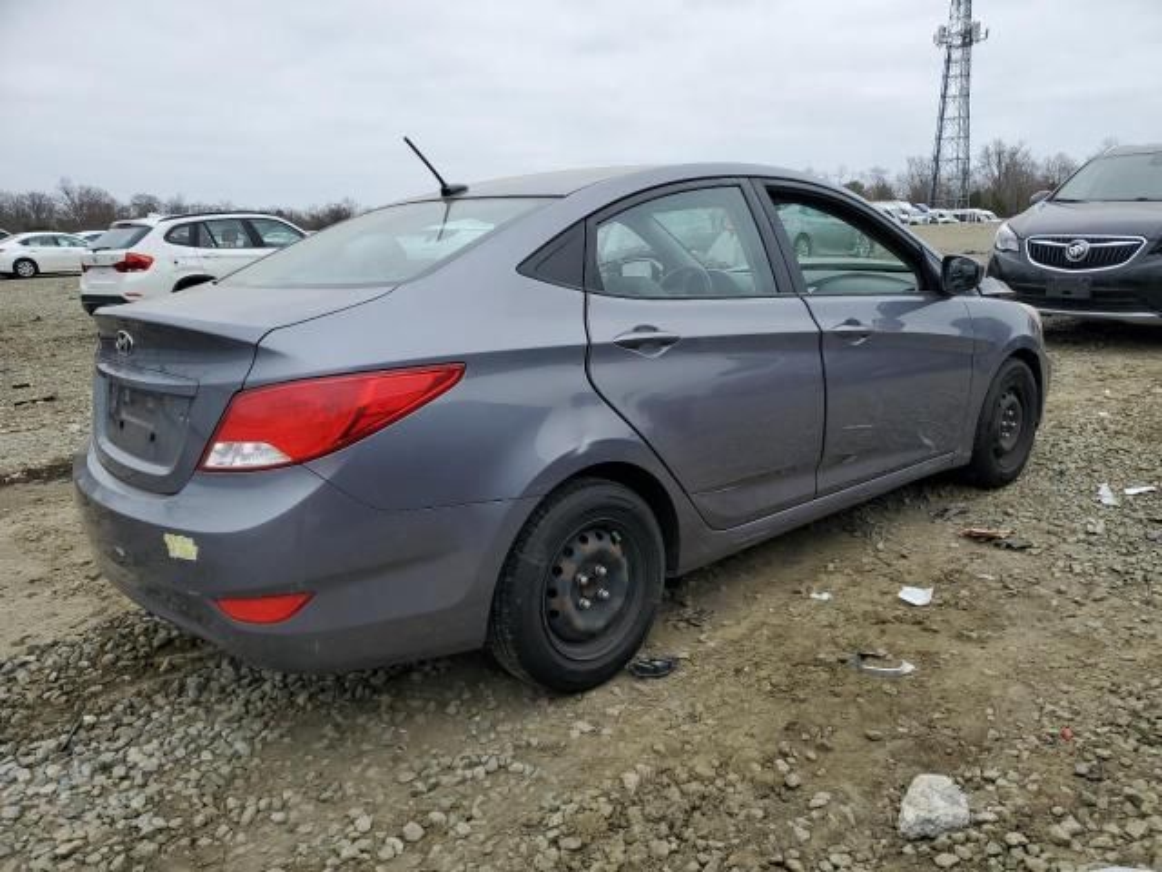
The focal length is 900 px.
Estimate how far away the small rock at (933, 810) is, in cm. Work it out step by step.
Endpoints: (897, 815), (970, 815)
Physical size ~ 17.8 cm
Size in pixels = 970 - 897 = 73 px
Depth = focal length * physical size / size in pixels = 900 * 17.8 / 73 = 219.5 cm
